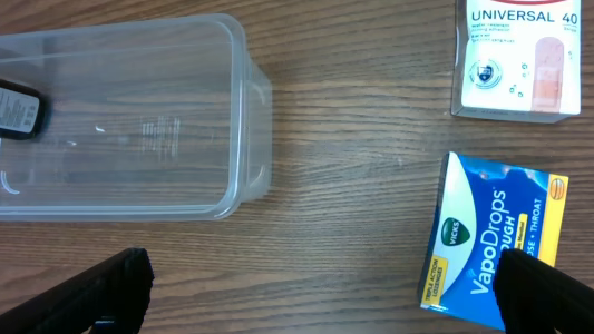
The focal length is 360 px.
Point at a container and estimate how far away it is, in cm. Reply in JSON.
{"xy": [148, 153], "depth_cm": 34.1}
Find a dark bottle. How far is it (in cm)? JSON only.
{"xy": [5, 104], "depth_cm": 31.8}
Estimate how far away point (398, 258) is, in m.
0.287
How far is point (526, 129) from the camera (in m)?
0.282
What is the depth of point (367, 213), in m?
0.296
